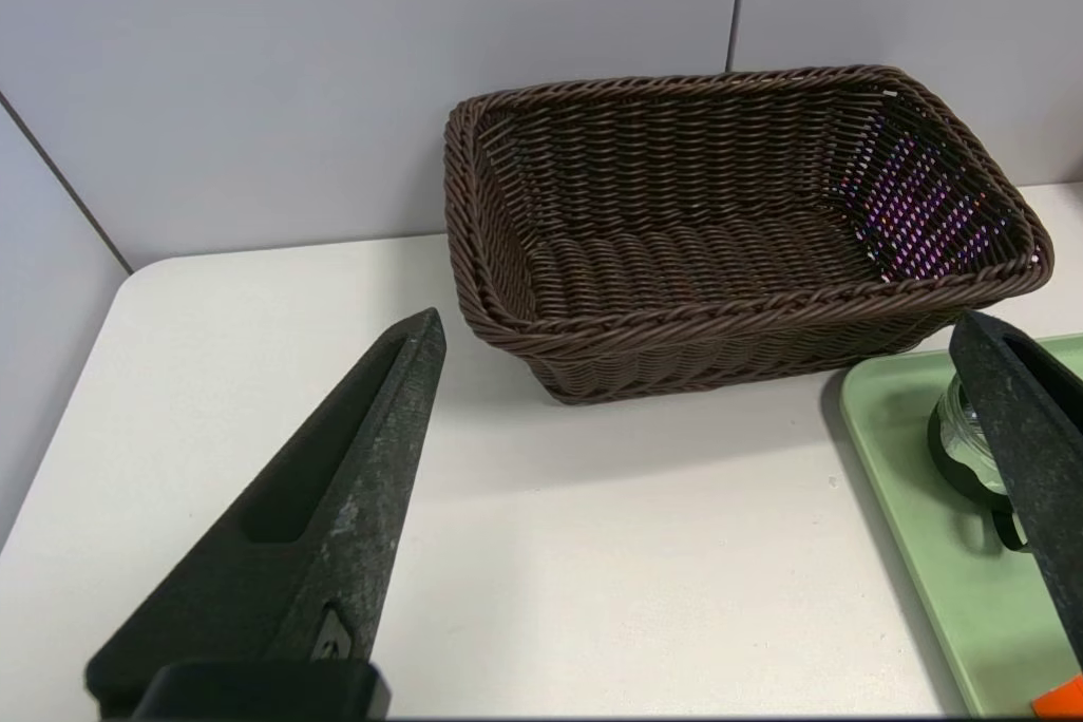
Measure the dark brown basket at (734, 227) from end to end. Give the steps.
Actual span ≈ 29.9 cm
Opposite edges: (452, 257), (1016, 190)
Apparent span = √((1016 − 452)² + (257 − 190)²) = 568 px
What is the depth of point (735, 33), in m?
0.407
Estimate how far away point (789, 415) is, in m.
0.388
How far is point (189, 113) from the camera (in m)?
0.386
